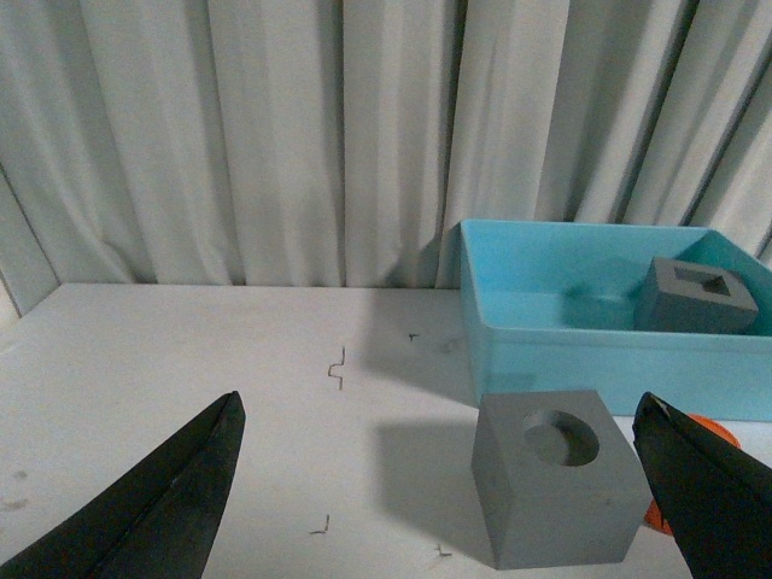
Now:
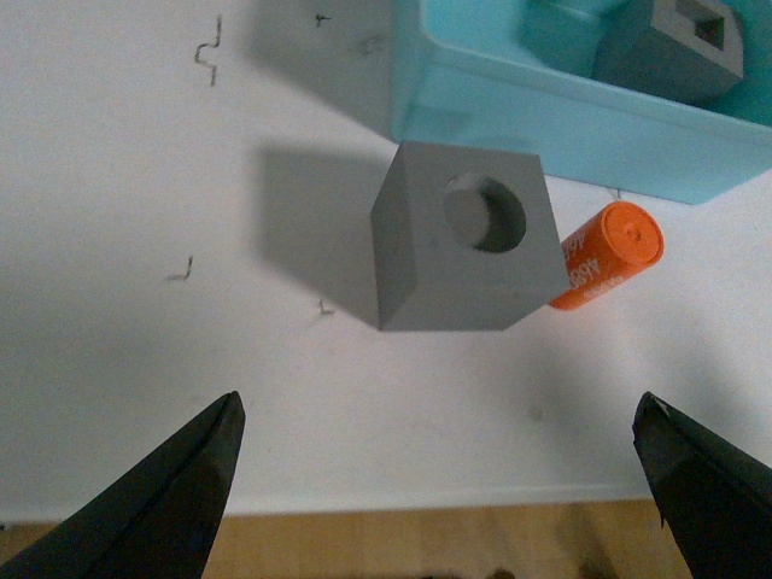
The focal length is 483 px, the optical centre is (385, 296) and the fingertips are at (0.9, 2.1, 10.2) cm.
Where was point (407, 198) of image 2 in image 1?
[493, 433]
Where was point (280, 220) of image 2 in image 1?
[397, 478]
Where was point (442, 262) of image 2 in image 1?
[533, 478]
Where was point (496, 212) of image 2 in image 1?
[573, 439]
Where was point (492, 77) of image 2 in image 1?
[545, 343]
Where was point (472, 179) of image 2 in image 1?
[543, 414]
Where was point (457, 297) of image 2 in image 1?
[555, 510]
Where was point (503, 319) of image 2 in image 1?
[611, 540]
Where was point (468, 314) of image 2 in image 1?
[573, 535]
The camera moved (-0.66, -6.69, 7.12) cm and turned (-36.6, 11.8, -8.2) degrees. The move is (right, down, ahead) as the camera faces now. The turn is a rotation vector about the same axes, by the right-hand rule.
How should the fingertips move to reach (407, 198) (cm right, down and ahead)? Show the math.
Same point in image 1: (493, 433)
Lens distortion: small
Corrected for the turn = (493, 433) rotated by (36.6, -11.8, 8.2) degrees = (392, 120)
Parallax in y = 120 - 198 = -78 px
Pixels from centre = 120 - 296 = -176 px
Depth = (focal length * move down - pixels from centre * move ahead) / parallax = (483 * (-6.69) - (-176) * 7.12) / (-78) = (-3231.27 - (-1253.12)) / (-78) = -1978.15 / (-78) = 25.4 cm
Right of the camera = (x - centre x) * depth / focal length = (407 - 385) * 25.4 / 483 = 1.2 cm
Down from the camera = (y - centre y) * depth / focal length = (198 - 296) * 25.4 / 483 = -5.2 cm
Offset = (right, down, depth) - fingertips = (1.2, -5.2, 25.4) - (0.9, 2.1, 10.2) = (0.3, -7.3, 15.2) cm
Between the fingers? no
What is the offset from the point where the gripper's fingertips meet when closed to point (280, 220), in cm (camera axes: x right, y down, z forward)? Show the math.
Same point in image 1: (397, 478)
Lens distortion: small
Corrected for the turn = (397, 478) rotated by (36.6, -11.8, 8.2) degrees = (291, 151)
Parallax in y = 151 - 220 = -69 px
Pixels from centre = 151 - 296 = -145 px
Depth = (focal length * move down - pixels from centre * move ahead) / parallax = (483 * (-6.69) - (-145) * 7.12) / (-69) = (-3231.27 - (-1032.4)) / (-69) = -2198.87 / (-69) = 31.9 cm
Right of the camera = (x - centre x) * depth / focal length = (280 - 385) * 31.9 / 483 = -6.9 cm
Down from the camera = (y - centre y) * depth / focal length = (220 - 296) * 31.9 / 483 = -5.0 cm
Offset = (right, down, depth) - fingertips = (-6.9, -5.0, 31.9) - (0.9, 2.1, 10.2) = (-7.8, -7.1, 21.7) cm
Between the fingers? no
